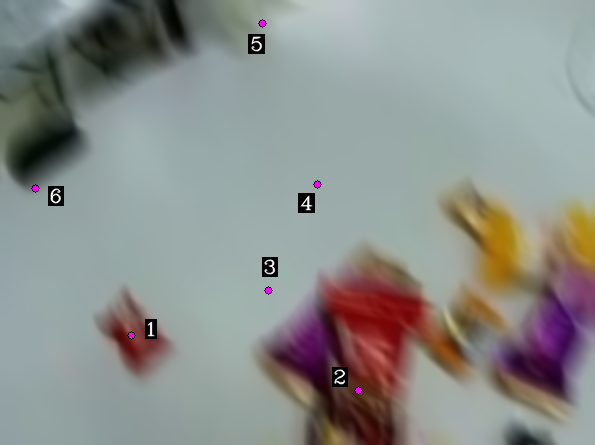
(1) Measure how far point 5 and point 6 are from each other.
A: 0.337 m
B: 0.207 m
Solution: A: 0.337 m
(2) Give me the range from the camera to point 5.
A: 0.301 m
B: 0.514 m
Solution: B: 0.514 m
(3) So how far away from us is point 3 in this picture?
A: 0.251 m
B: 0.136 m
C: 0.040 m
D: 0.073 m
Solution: A: 0.251 m
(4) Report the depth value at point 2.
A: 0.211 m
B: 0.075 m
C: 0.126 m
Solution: C: 0.126 m
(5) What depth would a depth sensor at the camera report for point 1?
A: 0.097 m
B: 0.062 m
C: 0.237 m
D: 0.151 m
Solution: C: 0.237 m
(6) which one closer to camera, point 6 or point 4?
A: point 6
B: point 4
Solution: B: point 4
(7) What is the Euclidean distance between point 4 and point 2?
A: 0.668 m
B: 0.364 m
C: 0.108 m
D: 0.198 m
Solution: D: 0.198 m
